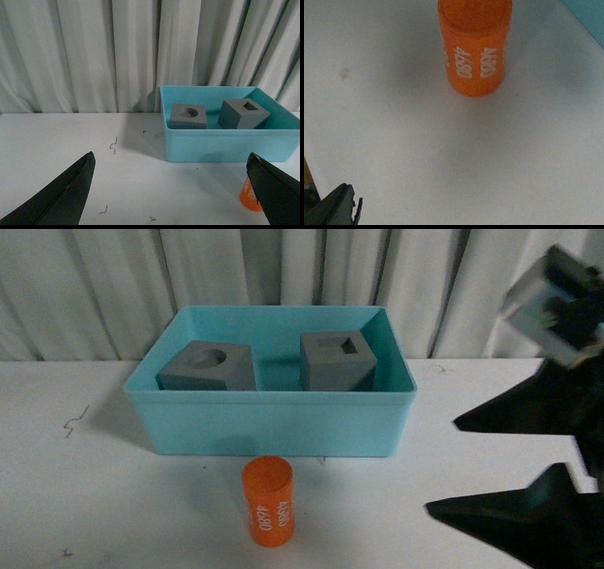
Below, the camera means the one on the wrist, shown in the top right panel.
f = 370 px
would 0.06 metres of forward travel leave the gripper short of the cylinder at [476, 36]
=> Yes.
